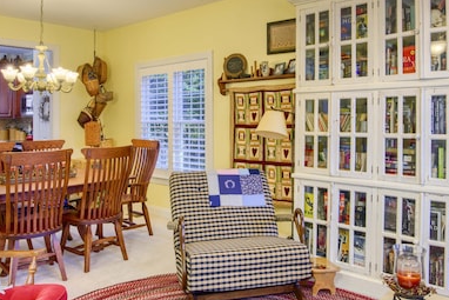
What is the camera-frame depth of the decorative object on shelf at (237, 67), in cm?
442.2
